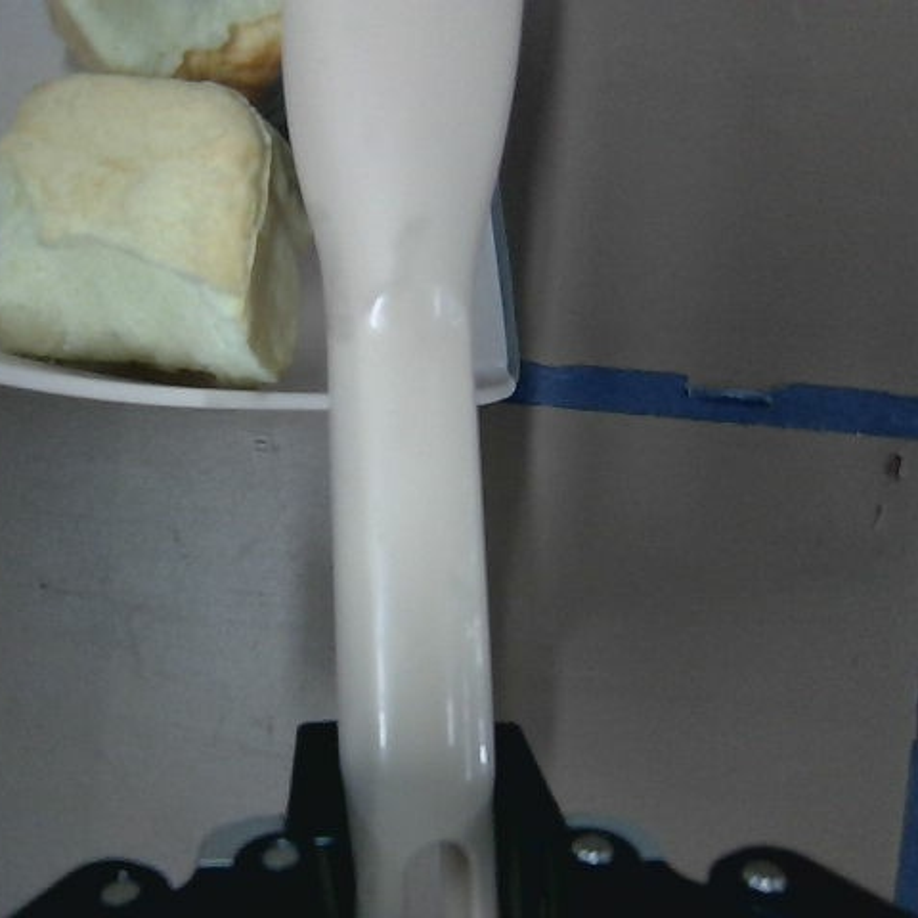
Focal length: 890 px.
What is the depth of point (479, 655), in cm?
13.8
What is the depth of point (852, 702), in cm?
20.0
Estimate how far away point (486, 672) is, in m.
0.140
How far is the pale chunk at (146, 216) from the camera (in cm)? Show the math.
Actual size ≈ 5.4 cm
Edge pixels: (130, 364), (162, 79)
Size in pixels = √((162 - 130)² + (364 - 79)²) = 287 px
Distance from the camera = focal length × actual size / size in pixels = 890 × 5.4 / 287 = 16.7 cm
